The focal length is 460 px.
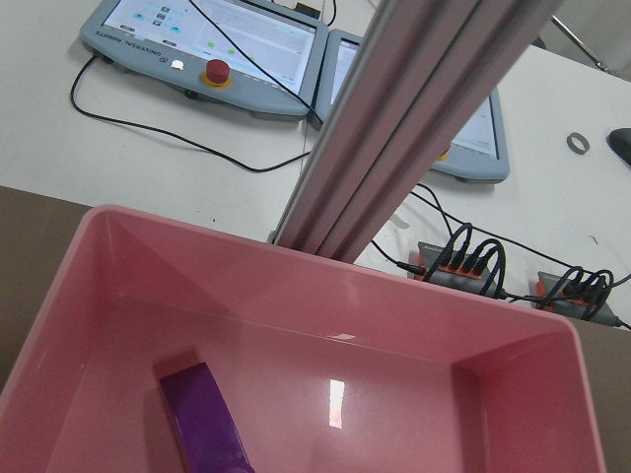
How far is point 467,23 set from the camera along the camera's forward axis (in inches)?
7.45

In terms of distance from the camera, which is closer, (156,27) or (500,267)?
(500,267)

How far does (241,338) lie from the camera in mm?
342

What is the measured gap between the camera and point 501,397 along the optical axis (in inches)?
14.11

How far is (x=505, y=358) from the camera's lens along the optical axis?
36.1 cm

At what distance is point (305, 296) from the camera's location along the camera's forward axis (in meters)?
0.314

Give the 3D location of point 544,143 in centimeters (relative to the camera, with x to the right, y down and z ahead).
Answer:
(39.5, -16.6, 79.1)

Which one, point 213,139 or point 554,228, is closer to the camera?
point 213,139

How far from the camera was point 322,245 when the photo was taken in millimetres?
333

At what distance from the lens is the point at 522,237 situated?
654 millimetres

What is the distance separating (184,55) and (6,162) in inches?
9.78

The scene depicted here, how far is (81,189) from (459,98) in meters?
0.417

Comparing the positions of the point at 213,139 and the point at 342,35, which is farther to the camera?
the point at 342,35

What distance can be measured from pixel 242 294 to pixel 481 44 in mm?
211

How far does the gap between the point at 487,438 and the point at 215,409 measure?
0.714 ft

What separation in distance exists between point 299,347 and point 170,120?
36.0cm

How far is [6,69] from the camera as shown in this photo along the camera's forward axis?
539 millimetres

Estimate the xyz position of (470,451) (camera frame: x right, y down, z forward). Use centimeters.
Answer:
(11.9, 16.4, 35.2)

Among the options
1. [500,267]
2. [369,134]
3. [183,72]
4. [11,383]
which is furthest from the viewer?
[183,72]

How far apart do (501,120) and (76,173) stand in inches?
23.92

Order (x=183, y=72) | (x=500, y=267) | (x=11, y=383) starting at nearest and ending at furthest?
(x=11, y=383) < (x=500, y=267) < (x=183, y=72)

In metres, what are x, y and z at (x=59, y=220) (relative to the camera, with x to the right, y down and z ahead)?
(-0.195, -0.014, 0.349)

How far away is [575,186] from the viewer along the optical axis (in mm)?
754
